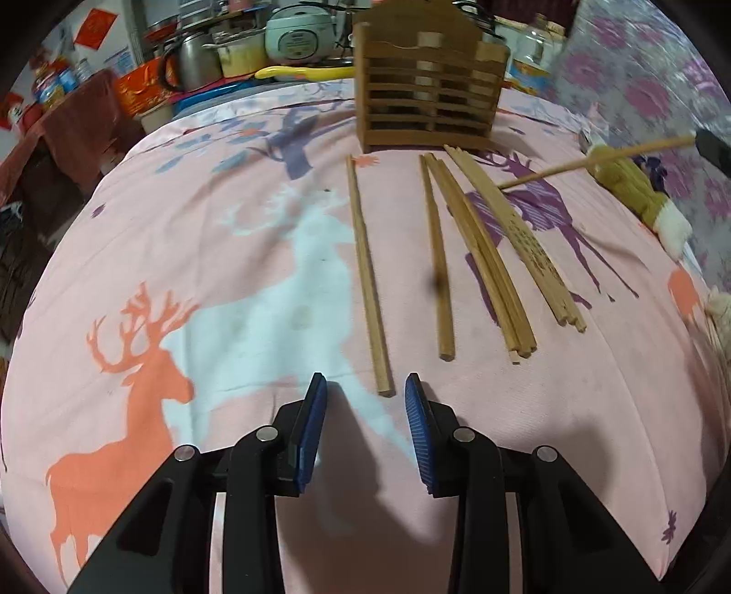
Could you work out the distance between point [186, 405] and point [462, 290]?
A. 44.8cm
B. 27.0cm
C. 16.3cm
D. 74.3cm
C.

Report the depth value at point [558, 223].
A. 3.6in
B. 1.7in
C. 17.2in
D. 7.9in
D.

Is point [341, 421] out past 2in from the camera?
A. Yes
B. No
A.

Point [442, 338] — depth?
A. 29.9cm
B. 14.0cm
B.

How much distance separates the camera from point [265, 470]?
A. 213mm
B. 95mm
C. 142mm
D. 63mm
D.

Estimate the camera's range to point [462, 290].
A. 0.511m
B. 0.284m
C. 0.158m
C.

